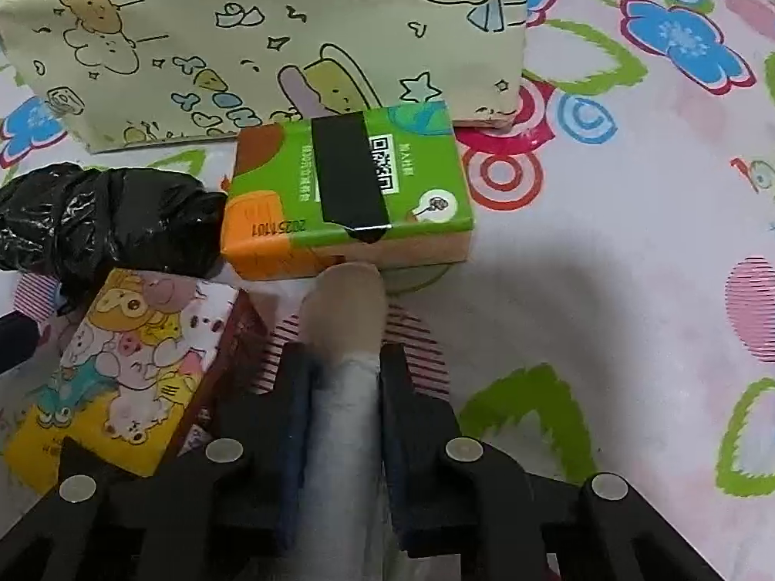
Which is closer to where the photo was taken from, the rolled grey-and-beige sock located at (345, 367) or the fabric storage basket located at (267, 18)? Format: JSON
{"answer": "rolled grey-and-beige sock"}
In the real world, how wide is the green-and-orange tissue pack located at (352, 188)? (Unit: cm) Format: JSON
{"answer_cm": 6.9}
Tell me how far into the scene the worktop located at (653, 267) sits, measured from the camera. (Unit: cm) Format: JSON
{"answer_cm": 12.8}
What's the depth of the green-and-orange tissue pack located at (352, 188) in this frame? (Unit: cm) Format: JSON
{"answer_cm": 13.4}
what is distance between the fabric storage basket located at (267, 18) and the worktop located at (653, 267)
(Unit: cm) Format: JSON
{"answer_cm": 14.4}
